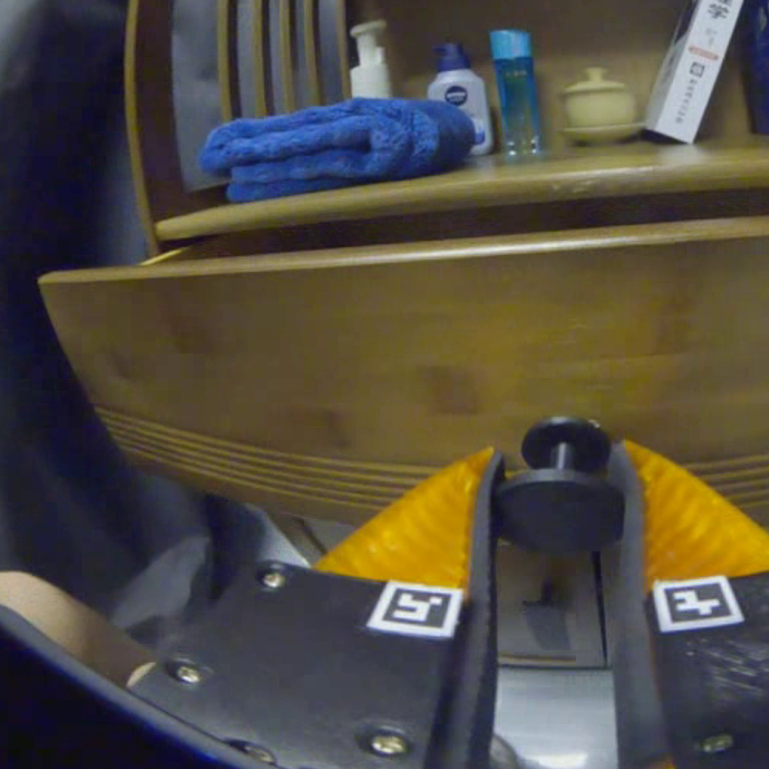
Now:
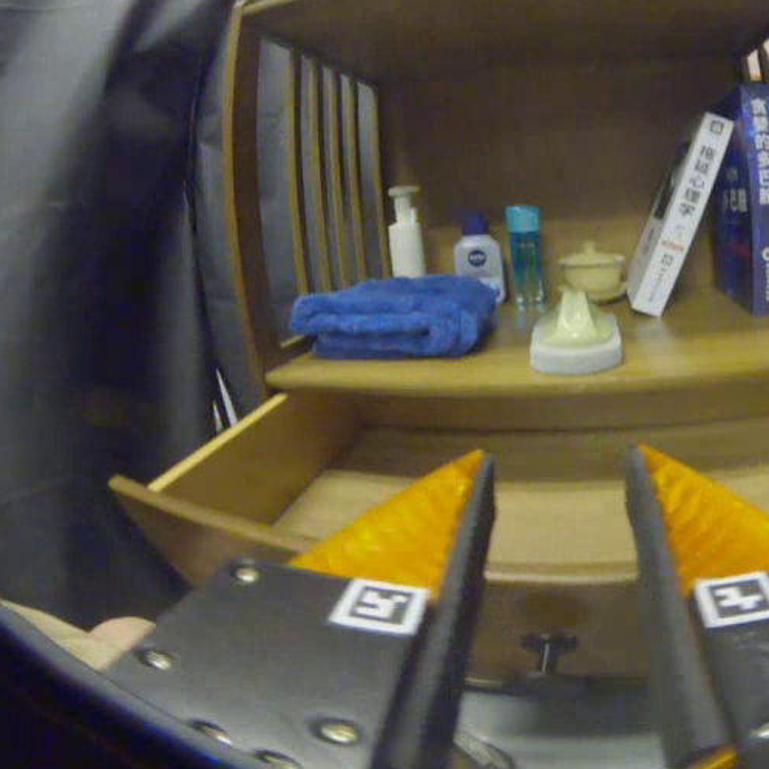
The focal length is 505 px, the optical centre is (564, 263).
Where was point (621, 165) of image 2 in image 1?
[632, 5]
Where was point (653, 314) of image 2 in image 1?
[682, 139]
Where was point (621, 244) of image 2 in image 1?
[637, 79]
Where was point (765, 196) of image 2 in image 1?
out of view
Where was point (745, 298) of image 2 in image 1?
out of view
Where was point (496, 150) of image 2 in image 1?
out of view
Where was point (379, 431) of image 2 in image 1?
hidden
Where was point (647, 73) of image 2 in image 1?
out of view
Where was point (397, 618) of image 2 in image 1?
on the gripper
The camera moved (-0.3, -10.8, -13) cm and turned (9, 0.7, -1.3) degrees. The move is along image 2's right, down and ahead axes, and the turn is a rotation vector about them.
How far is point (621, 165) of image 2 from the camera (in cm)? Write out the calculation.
Match in image 1: (632, 5)
Lens distortion: too large to triangulate
Depth by eye ≈ 68.8 cm
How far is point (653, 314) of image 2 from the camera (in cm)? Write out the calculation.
Match in image 1: (682, 139)
Lens distortion: too large to triangulate
Depth by eye ≈ 53.4 cm
